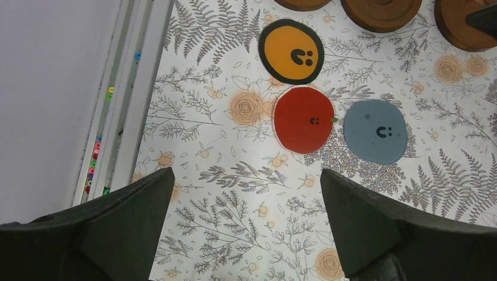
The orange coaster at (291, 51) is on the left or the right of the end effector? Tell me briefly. The orange coaster at (291, 51) lies to the gripper's right.
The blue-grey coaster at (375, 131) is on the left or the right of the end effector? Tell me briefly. The blue-grey coaster at (375, 131) lies to the gripper's right.
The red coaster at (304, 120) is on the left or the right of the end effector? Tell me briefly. The red coaster at (304, 120) lies to the gripper's right.
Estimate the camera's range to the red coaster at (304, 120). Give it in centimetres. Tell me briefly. The scene depth at the red coaster at (304, 120) is 32.1cm.
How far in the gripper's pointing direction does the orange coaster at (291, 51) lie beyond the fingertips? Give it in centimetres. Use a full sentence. Moving straight along its axis, the tool tip reaches the level of the orange coaster at (291, 51) after 21.9cm.
